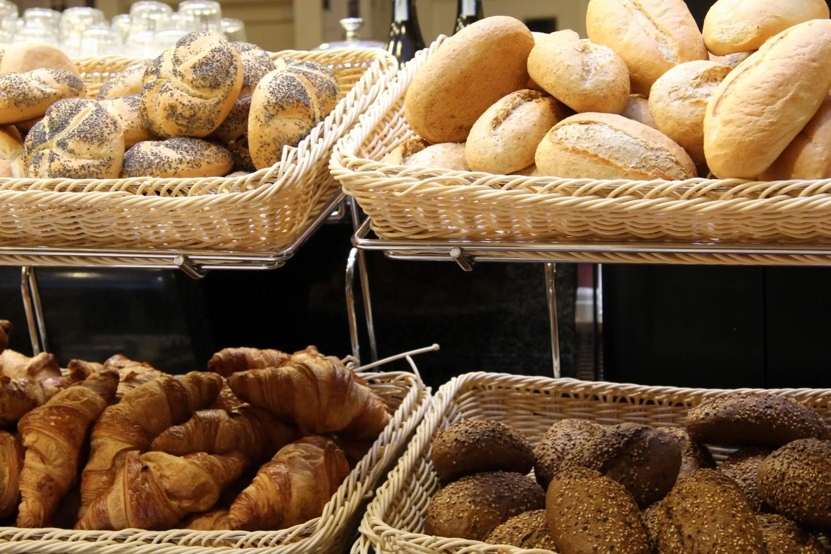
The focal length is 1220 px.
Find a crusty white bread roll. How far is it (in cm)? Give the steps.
Position in the image: (611, 151)
Edges: (539, 145), (692, 161)
Apparent size = sqrt((692 - 539)^2 + (161 - 145)^2) = 154 px
Physical size: about 10.6 cm
Depth = focal length * physical size / apparent size = 1220 * 10.6 / 154 = 84.0 cm
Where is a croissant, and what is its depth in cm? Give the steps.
Position in the image: (162, 489)
Edges: (76, 526), (247, 461)
Apparent size = sqrt((247 - 76)^2 + (526 - 461)^2) = 183 px
Physical size: about 14.1 cm
Depth = focal length * physical size / apparent size = 1220 * 14.1 / 183 = 94.0 cm
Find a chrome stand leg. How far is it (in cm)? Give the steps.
Position in the image: (553, 315)
Edges: (549, 262), (557, 378)
Apparent size = sqrt((557 - 549)^2 + (378 - 262)^2) = 116 px
Physical size: about 10.9 cm
Depth = focal length * physical size / apparent size = 1220 * 10.9 / 116 = 114.6 cm
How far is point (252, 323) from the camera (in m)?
1.507
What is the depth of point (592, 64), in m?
0.894
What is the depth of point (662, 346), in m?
1.316
